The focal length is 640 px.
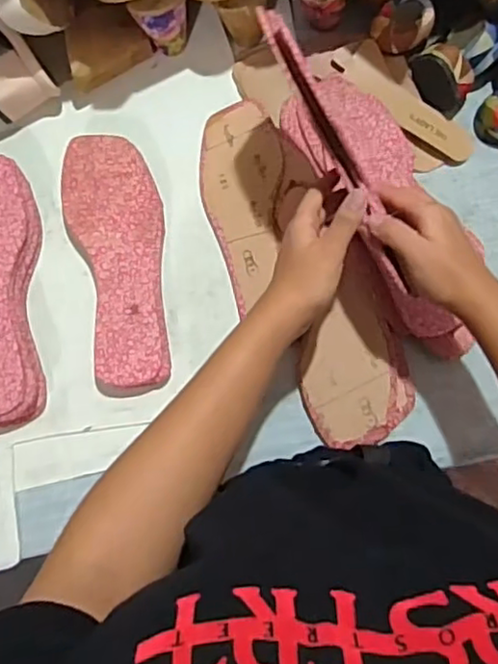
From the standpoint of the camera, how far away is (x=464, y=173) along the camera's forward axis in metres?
0.63

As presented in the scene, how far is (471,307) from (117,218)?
32.8 cm

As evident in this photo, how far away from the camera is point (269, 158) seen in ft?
1.99

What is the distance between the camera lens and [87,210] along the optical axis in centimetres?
59.7

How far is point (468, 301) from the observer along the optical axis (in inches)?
17.55

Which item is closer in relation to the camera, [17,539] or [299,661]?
[299,661]

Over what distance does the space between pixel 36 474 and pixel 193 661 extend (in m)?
0.40

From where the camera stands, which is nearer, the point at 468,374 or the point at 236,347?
the point at 236,347

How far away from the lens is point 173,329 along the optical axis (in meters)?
0.60

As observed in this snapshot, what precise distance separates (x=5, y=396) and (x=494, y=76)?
56.5cm

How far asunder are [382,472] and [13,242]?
0.40 metres

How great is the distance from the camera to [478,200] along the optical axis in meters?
0.62

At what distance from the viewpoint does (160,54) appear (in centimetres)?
65.0

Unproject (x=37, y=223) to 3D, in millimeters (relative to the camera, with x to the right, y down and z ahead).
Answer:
(-204, -105, 610)

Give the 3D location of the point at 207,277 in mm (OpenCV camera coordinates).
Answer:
(-40, -53, 611)

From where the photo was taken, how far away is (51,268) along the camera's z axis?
0.61 meters

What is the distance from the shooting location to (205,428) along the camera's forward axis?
409 millimetres

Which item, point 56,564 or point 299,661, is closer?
point 299,661

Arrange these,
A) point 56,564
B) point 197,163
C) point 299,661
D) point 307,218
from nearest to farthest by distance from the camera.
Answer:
point 299,661, point 56,564, point 307,218, point 197,163

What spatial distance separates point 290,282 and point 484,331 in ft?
0.46

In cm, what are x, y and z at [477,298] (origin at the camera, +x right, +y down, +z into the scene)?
(15.9, -2.4, 44.4)

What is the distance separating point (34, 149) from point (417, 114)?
0.39 meters

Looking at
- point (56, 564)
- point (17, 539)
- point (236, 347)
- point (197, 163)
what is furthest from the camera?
point (197, 163)
